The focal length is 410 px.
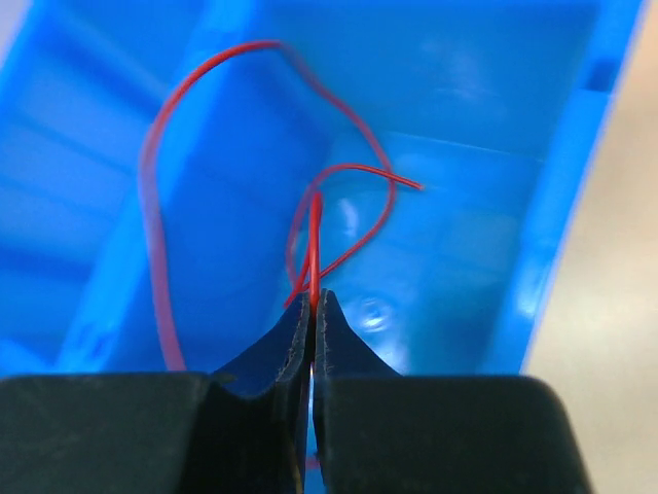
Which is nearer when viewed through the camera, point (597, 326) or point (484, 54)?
point (484, 54)

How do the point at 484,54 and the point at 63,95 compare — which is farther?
the point at 63,95

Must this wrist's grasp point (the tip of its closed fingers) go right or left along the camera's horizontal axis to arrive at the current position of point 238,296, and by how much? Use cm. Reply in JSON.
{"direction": "left", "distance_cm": 4.5}

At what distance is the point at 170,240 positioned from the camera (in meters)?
0.170

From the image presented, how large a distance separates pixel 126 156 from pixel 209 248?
16.4 centimetres

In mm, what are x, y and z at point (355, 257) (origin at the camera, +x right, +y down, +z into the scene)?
(15, 5, 246)

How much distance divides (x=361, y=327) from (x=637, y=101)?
0.193 meters

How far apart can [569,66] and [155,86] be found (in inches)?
10.65

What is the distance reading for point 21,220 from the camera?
253 millimetres

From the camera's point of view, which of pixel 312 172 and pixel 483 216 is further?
pixel 312 172

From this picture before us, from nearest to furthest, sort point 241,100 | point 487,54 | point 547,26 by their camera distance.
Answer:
1. point 547,26
2. point 487,54
3. point 241,100

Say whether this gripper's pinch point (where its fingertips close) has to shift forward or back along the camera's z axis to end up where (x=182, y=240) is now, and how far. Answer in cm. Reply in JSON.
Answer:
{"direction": "forward", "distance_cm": 2.6}

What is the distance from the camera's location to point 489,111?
0.195m

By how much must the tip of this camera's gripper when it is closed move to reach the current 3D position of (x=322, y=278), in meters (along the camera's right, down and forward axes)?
(0.000, -0.002, 0.102)

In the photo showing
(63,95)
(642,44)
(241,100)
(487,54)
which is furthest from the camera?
(63,95)

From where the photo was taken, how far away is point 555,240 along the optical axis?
0.367 ft

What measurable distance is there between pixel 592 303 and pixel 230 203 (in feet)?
0.608

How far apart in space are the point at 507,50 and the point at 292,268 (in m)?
0.163

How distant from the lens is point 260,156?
20.8 cm

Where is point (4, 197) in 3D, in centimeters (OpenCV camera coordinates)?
(-19.8, -3.2, 24.3)

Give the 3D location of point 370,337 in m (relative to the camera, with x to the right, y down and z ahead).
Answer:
(0.023, 0.049, 0.232)

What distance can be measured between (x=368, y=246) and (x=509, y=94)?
0.110m

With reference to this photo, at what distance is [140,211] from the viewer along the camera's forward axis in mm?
168

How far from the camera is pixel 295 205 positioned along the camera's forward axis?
0.247 m

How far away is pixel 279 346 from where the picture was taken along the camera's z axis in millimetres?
94

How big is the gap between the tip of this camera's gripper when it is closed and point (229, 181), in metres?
0.080

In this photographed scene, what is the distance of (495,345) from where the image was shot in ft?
0.367
